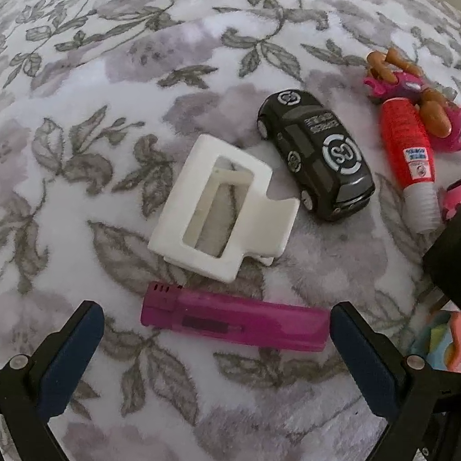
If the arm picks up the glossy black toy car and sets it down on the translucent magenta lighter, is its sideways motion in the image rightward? no
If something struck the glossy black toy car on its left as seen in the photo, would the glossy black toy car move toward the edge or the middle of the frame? the edge
